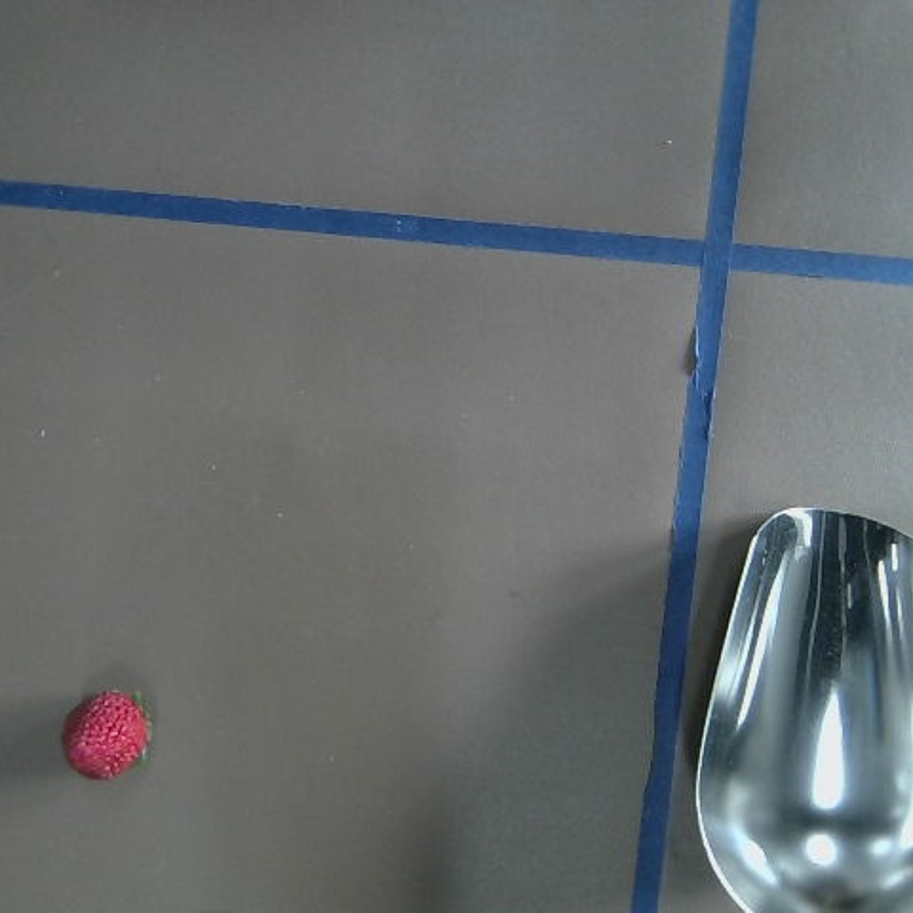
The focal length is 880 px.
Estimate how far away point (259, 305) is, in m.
0.347
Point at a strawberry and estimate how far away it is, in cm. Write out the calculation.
Pixel: (109, 727)
Opposite edges: (89, 697), (122, 771)
Size in the image = sqrt((122 - 89)^2 + (771 - 697)^2) = 81 px
Physical size: about 3.1 cm
Distance = focal length * physical size / size in the image = 880 * 3.1 / 81 = 33.7 cm
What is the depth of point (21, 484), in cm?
35.4
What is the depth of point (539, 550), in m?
0.339
